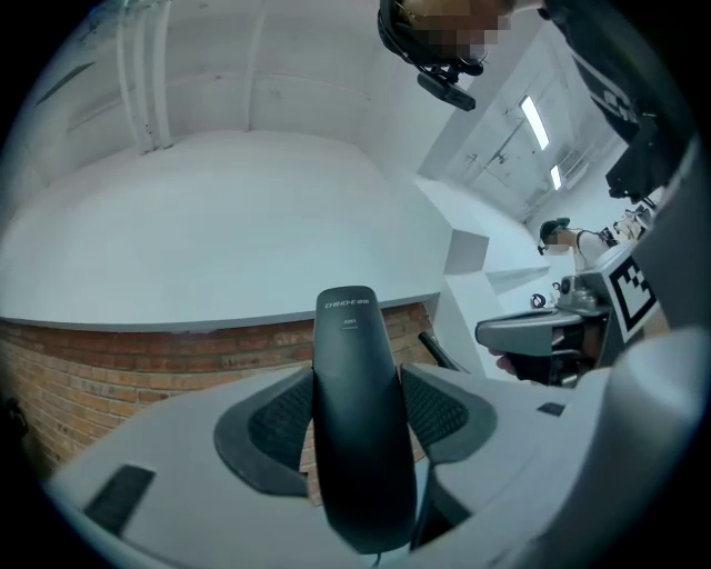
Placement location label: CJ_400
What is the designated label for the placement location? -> The designated placement location label is CJ_400.
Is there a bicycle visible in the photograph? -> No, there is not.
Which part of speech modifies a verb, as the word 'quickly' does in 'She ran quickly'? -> An adverb
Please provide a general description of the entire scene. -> A gripper holds a dark, elongated object in the foreground of an indoor space with white walls and a section of brickwork. To the right, another gripper device is visible, along with people wearing head-mounted equipment. Bright light fixtures are mounted on the ceiling.
depth check: the handset @ (356, 333) vs point (208, 251), which is farther
Answer in a sentence. -> Point (208, 251) is further away.
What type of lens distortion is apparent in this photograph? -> Wide-angle fisheye distortion
